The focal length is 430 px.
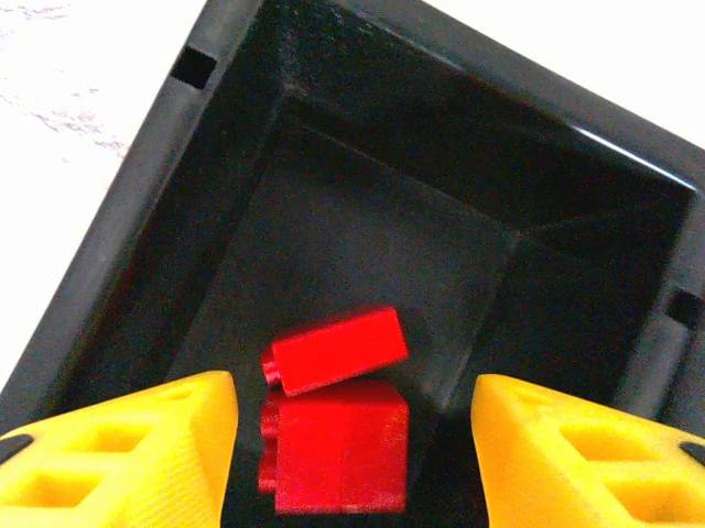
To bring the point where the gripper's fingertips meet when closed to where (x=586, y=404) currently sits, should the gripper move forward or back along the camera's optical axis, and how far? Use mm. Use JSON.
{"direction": "back", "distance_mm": 19}

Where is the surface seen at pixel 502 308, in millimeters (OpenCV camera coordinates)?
(55, 17, 156)

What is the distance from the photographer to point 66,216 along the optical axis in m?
0.154

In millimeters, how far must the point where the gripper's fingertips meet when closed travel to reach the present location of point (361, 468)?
43

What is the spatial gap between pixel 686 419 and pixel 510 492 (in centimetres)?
4.6

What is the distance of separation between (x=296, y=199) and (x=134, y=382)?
0.262ft

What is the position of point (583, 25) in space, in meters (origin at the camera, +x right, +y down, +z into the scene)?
(0.097, -0.099, 0.178)

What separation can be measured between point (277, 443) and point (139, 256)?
0.251 ft

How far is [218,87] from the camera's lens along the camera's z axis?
3.29 inches

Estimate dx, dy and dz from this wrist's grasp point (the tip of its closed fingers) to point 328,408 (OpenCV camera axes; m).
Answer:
(-0.007, 0.013, 0.031)

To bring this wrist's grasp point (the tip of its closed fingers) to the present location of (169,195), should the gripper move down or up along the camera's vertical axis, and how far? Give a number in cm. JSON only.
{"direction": "up", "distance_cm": 4.3}

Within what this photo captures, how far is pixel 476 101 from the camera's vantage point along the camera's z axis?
0.323 ft

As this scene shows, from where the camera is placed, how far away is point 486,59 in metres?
0.090

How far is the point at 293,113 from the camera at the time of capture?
0.498 feet

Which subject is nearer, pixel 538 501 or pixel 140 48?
pixel 538 501

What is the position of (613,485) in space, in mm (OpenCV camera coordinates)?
(35, 30, 56)

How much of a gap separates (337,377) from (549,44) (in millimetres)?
159

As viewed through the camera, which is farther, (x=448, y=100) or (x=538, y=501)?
(x=448, y=100)

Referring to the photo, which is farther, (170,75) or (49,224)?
(49,224)

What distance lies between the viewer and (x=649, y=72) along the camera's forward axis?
0.181m

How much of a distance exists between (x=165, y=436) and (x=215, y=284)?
9.3 centimetres

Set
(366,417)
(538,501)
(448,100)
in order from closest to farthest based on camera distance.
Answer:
(538,501) < (448,100) < (366,417)

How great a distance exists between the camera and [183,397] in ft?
0.263

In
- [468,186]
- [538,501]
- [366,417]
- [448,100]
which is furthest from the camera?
[468,186]

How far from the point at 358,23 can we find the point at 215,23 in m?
0.029

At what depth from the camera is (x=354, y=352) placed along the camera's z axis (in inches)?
5.00

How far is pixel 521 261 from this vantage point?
15.9cm
